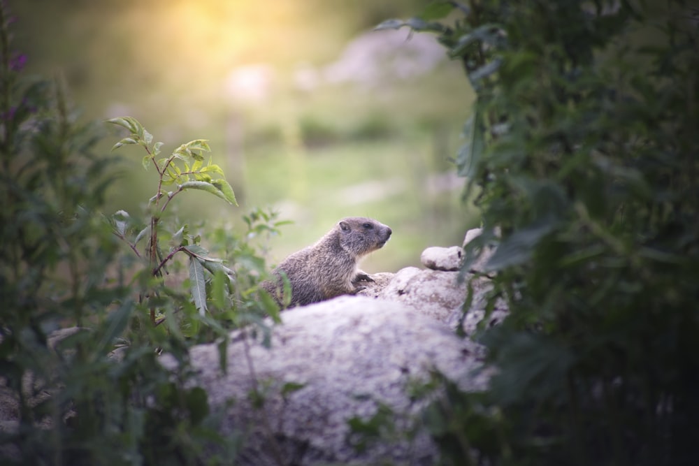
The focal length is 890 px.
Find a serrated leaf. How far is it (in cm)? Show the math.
Location: (198, 284)
Edge pixels: (193, 256), (202, 314)
Size in pixels = sqrt((202 - 193)^2 + (314 - 256)^2) = 59 px
Physical size ≈ 7.8 cm
Distance from the camera = focal length * physical size / size in pixels = 890 * 7.8 / 59 = 117.7 cm
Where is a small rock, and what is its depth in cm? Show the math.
Location: (442, 258)
Edge pixels: (420, 258), (460, 258)
Size in pixels = 460 - 420 = 40 px
Physical size ≈ 6.2 cm
Distance from the camera = focal length * physical size / size in pixels = 890 * 6.2 / 40 = 137.9 cm
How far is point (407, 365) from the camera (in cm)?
100.7
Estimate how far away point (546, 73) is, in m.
0.891
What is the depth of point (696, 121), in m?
0.912
